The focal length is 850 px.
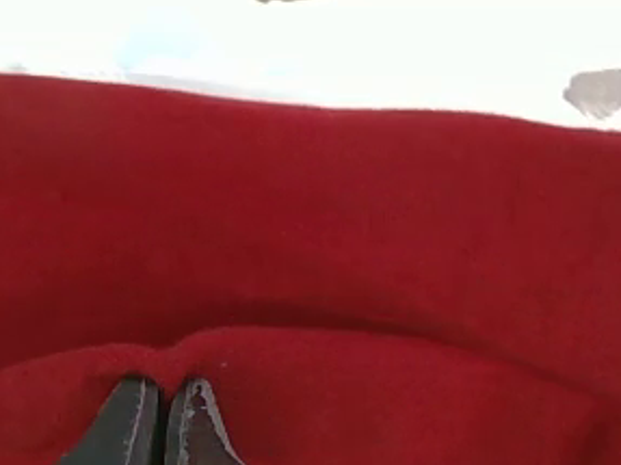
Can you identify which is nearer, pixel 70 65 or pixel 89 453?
pixel 89 453

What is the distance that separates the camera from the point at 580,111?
0.206 meters

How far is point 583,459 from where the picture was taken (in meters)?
0.206

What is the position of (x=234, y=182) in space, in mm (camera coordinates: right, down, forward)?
(-18, -11, 194)

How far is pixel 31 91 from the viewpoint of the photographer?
0.193m

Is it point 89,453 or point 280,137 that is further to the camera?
point 280,137

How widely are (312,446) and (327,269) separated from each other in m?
0.041

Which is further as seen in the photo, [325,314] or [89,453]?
[325,314]

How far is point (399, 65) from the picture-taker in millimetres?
202

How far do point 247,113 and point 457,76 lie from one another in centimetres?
5.0

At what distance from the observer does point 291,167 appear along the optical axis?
0.195 metres

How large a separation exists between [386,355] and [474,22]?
0.262 feet

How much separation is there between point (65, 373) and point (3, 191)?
0.149 ft

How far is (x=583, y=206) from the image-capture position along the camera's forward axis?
0.662 ft

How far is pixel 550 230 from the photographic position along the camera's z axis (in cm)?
20.2

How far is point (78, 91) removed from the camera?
19.4cm

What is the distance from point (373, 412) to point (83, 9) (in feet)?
0.379

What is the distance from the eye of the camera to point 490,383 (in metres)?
0.199

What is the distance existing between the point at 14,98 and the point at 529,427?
0.143m

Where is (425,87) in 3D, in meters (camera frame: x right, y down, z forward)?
(0.026, -0.034, 0.203)

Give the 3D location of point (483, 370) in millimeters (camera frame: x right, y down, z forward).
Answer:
(39, 32, 200)
